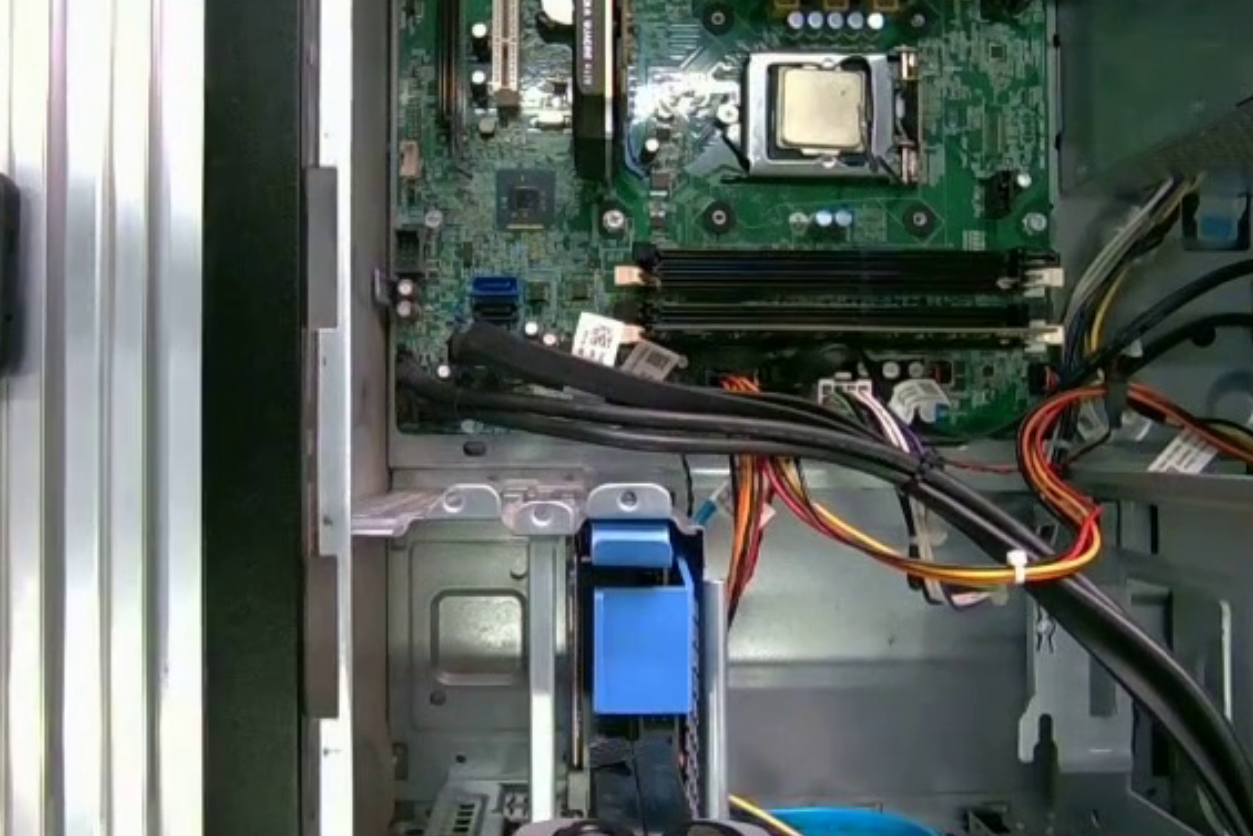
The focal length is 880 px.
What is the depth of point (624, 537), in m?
0.177
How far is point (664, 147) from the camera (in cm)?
32.4
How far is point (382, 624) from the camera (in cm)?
32.3
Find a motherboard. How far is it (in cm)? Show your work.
Pixel: (721, 131)
Endpoints: (395, 159), (1047, 159)
Apparent size = 1047 - 395 = 652 px
Real size: about 24.3 cm
Depth = focal length * real size / apparent size = 880 * 24.3 / 652 = 32.8 cm
